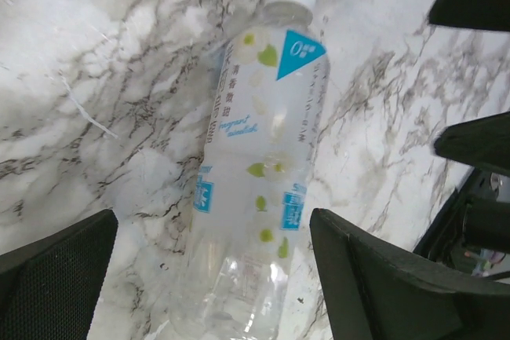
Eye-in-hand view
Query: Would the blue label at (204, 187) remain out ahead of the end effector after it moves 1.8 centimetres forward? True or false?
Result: True.
